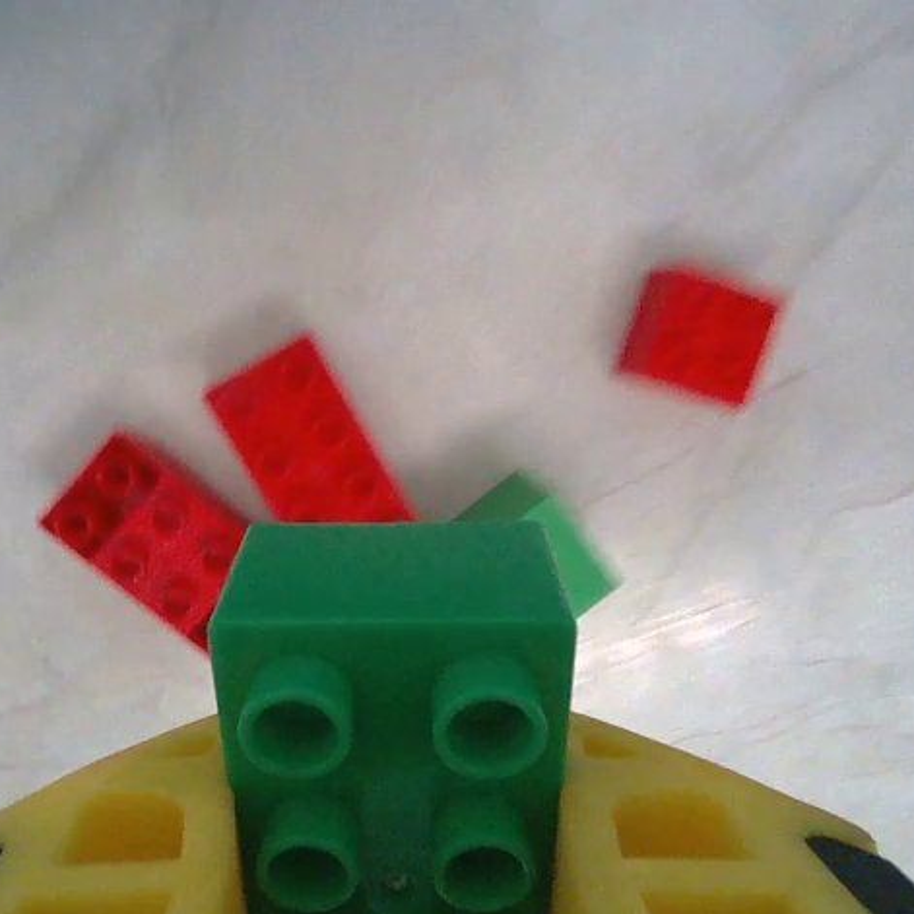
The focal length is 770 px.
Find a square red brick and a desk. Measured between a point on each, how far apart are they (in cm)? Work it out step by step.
Square red brick: at (701, 334), depth: about 19.8 cm
Desk: at (424, 173), depth: about 20.1 cm
Offset across the image: about 8.4 cm
Depth offset = 20.1 - 19.8 = 0.3 cm
Straight-line distance = sqrt(offset across the image^2 + depth offset^2) = sqrt(8.4^2 + 0.3^2) = 8.4 cm
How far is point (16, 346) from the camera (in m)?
0.199
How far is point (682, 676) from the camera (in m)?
0.236
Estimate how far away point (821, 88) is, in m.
0.208
